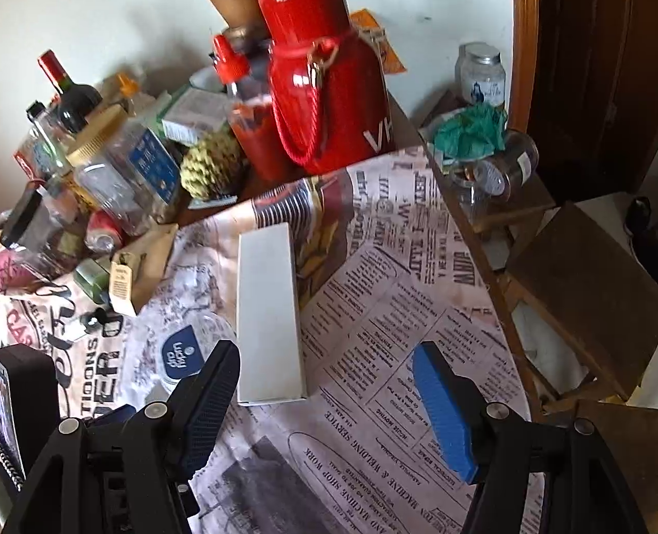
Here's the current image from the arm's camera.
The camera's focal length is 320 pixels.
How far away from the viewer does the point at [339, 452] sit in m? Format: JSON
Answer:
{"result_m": 0.189}
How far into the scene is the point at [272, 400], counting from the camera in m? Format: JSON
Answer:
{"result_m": 0.210}
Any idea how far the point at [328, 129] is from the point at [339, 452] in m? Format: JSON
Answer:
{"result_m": 0.241}
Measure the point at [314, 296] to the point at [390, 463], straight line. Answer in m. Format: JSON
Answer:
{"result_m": 0.142}
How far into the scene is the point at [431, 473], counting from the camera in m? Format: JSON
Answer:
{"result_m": 0.166}
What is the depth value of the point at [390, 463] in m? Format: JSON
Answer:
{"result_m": 0.177}
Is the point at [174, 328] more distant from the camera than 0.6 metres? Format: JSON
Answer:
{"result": false}
